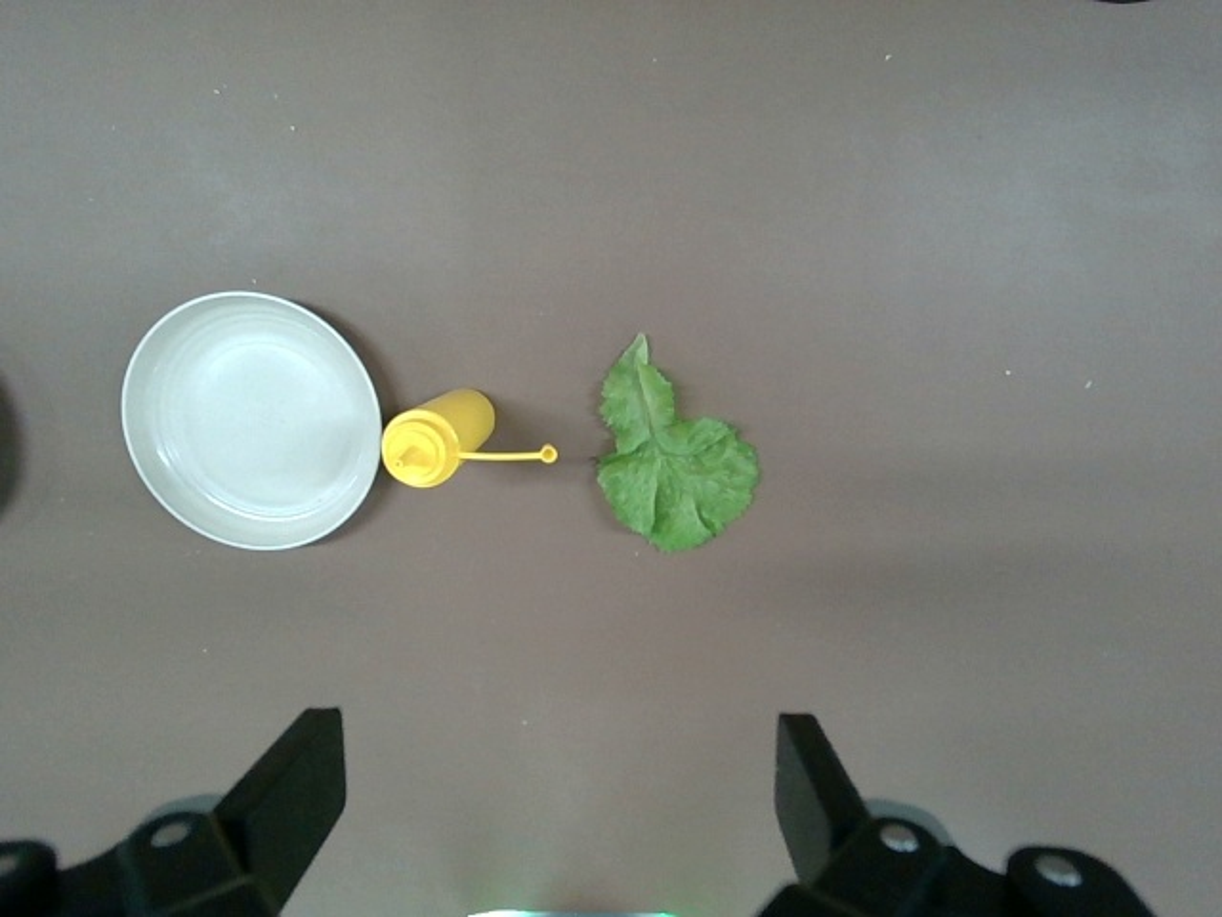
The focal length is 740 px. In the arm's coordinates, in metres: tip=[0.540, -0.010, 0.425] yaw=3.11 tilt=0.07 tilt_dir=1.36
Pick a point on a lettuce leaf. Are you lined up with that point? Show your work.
Lettuce leaf: pixel (667, 461)
Going straight down, the gripper lands at: (603, 437)
Error right in the picture ~ 0.050 m
Error up in the picture ~ -0.016 m
Picture right, in the arm's axes = (cos(yaw), sin(yaw)) = (cos(3.11), sin(3.11)) = (-1.000, 0.032)
Picture up, in the arm's axes = (-sin(yaw), cos(yaw)) = (-0.032, -1.000)
Move = error right * picture right + error up * picture up = 0.050 * (-1.000, 0.032) + (-0.016) * (-0.032, -1.000) = (-0.049, 0.018) m
Goal = tip + move = (0.540, -0.010) + (-0.049, 0.018) = (0.491, 0.008) m
Length of the move = sqrt((-0.049)**2 + 0.018**2) = 0.052 m
Lined up (within 0.02 m)? 0.052 >= 0.02, so no
